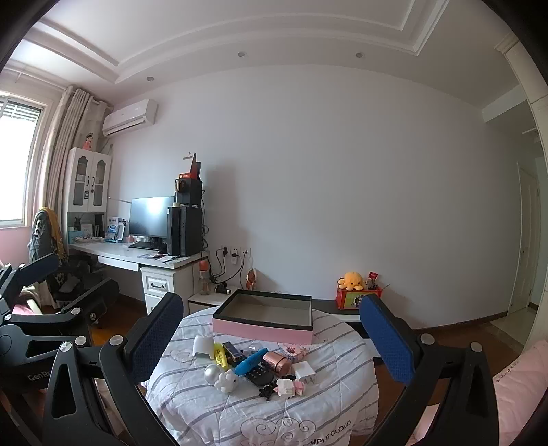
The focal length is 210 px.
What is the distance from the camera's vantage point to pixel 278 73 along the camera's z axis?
1.612 m

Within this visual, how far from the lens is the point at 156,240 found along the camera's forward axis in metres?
1.752

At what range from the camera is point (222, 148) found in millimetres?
1721

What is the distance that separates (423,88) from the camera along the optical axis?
137.2 cm

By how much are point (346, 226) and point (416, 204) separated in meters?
0.707

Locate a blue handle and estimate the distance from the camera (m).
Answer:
(250, 362), 0.383 m

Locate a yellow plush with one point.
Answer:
(353,281)

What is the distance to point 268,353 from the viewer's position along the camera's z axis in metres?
0.415

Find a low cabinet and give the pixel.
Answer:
[343,314]

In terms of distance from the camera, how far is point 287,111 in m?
1.626

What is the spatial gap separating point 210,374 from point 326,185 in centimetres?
154.5

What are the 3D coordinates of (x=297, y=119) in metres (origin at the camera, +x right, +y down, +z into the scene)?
(0.236, -0.994, 1.617)

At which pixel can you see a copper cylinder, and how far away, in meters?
(278,363), 0.385 meters

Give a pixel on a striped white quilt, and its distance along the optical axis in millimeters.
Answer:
(274, 408), 280 millimeters

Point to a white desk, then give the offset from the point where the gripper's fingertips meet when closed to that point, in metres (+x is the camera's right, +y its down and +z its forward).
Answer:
(134,255), offset (-1.039, 0.118, 1.256)

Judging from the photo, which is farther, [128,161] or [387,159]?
[128,161]

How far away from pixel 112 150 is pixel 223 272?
2.104 meters

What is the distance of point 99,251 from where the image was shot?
1360 mm

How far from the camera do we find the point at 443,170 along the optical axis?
1426 mm

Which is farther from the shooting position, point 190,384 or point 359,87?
point 359,87

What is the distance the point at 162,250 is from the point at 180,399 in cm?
148.4

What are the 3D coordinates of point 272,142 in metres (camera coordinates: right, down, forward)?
(0.024, -0.776, 1.656)
